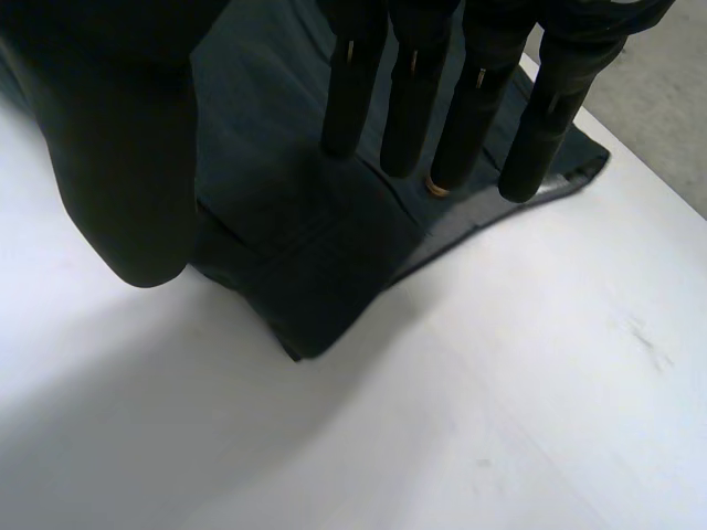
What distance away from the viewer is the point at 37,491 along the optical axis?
11.9 centimetres

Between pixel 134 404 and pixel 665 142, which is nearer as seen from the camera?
pixel 134 404

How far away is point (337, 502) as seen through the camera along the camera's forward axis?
0.503ft

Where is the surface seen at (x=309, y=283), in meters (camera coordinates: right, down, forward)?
(-0.018, 0.010, 0.198)

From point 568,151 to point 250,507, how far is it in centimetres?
35.6

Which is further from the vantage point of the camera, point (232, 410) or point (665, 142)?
point (665, 142)

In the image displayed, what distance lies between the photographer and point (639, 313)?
331mm

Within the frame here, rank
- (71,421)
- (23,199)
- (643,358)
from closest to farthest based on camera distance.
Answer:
(71,421) < (23,199) < (643,358)

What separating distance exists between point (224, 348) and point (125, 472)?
5.1cm

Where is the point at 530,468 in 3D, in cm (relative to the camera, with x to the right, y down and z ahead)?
(8.4, 9.7, 20.1)

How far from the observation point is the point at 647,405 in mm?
269

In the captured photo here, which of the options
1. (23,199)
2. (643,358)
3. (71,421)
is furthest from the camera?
(643,358)

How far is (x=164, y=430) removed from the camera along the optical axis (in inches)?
5.56

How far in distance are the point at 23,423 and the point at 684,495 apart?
12.26 inches

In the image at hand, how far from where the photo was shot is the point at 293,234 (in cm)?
20.7

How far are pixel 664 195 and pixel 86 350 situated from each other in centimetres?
64.3

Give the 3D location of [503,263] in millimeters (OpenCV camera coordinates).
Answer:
(101, 1, 285)

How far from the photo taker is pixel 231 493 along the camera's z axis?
0.459ft

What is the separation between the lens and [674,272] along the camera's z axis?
41.1 cm

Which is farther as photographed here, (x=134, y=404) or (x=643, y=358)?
(x=643, y=358)

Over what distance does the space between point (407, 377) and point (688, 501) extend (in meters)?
0.18

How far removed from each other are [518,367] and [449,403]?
0.06 metres

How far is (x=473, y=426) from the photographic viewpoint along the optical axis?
7.85 inches
